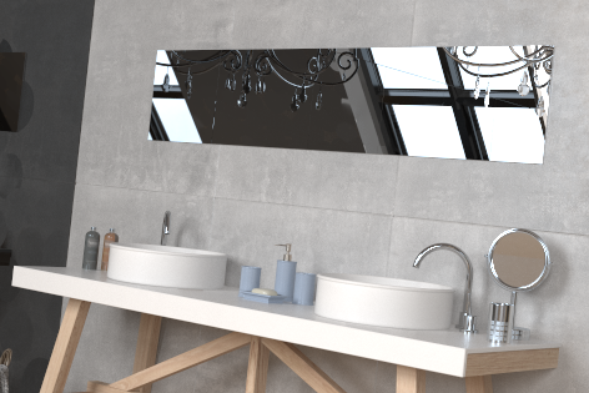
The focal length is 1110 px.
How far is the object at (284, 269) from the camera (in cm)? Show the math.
Edges: (288, 243), (284, 298)
True size ~ 19.6 cm
Size in pixels = sqrt((288 - 284)**2 + (298 - 243)**2) = 55 px
Distance from the camera = focal length * true size / size in pixels = 1110 * 19.6 / 55 = 395.6 cm
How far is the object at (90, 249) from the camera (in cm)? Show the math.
Edges: (93, 228), (89, 270)
True size ~ 16.9 cm
Size in pixels = sqrt((93 - 89)**2 + (270 - 228)**2) = 42 px
Distance from the camera = focal length * true size / size in pixels = 1110 * 16.9 / 42 = 446.6 cm
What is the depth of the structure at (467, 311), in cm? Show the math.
Edges: (417, 254), (475, 331)
True size ~ 30.7 cm
Size in pixels = sqrt((475 - 417)**2 + (331 - 254)**2) = 96 px
Distance from the camera = focal length * true size / size in pixels = 1110 * 30.7 / 96 = 355.0 cm
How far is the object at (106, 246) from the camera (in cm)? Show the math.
Edges: (114, 231), (100, 268)
True size ~ 15.8 cm
Size in pixels = sqrt((114 - 100)**2 + (268 - 231)**2) = 40 px
Distance from the camera = focal length * true size / size in pixels = 1110 * 15.8 / 40 = 438.4 cm
